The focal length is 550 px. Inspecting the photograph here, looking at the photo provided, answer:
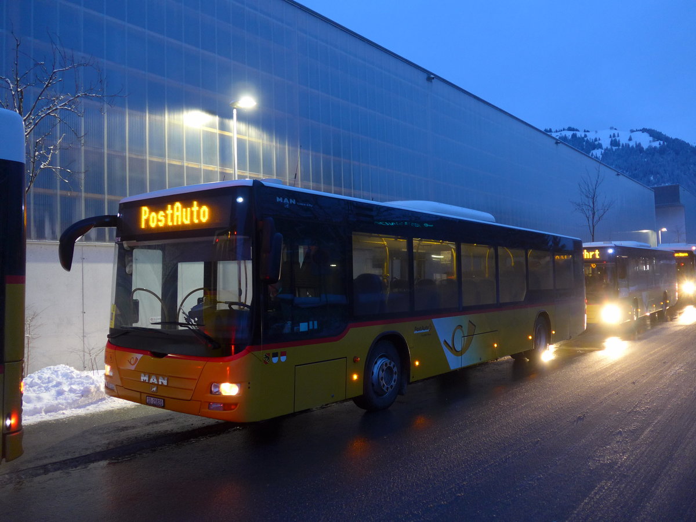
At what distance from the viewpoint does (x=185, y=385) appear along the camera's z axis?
19.4ft

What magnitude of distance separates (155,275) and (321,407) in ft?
10.7

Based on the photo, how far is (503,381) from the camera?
10.1m

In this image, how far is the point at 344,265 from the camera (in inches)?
280

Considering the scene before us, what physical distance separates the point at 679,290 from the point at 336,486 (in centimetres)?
2978

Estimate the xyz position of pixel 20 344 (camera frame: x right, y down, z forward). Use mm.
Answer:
(-2698, 686, 4562)

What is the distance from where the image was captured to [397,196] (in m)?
22.8

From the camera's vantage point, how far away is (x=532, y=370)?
438 inches

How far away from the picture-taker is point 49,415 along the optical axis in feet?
25.6

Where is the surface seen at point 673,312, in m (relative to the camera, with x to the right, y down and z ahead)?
(15.97, 2.52, 27.20)

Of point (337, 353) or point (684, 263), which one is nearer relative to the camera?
point (337, 353)

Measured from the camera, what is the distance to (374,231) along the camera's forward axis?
7707 millimetres

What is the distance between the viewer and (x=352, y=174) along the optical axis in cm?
2064

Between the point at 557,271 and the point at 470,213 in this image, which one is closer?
the point at 470,213

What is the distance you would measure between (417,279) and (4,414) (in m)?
5.60

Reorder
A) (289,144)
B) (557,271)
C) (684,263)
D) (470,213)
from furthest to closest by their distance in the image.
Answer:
(684,263) → (289,144) → (557,271) → (470,213)

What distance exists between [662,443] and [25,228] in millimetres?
6613

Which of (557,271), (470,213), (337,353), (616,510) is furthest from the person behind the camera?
(557,271)

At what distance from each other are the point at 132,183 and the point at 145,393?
323 inches

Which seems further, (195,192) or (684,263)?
(684,263)

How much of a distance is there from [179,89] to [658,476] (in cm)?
1348

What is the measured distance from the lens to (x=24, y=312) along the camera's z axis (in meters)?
4.55

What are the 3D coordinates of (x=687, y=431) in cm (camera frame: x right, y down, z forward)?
(392, 198, 640)
